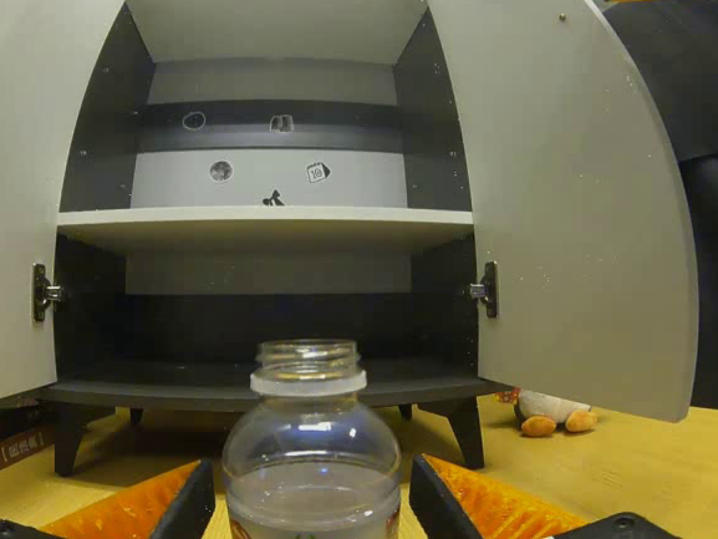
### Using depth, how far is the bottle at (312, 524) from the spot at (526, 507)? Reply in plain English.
The direct distance between the bottle at (312, 524) and the spot at (526, 507) works out to 0.066 m.

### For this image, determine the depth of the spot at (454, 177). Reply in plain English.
In this image, the depth of the spot at (454, 177) is roughly 0.484 m.

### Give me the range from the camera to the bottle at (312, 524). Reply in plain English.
The depth of the bottle at (312, 524) is 0.093 m.

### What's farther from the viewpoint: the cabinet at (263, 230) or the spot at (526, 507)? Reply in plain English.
From the camera's viewpoint, the farther of the cabinet at (263, 230) and the spot at (526, 507) is the cabinet at (263, 230).

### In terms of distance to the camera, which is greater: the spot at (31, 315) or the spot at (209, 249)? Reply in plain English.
Between the spot at (31, 315) and the spot at (209, 249), the object deeper in the scene is the spot at (209, 249).

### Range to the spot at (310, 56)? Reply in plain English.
Relative to the camera, the spot at (310, 56) sits at a depth of 0.666 m.

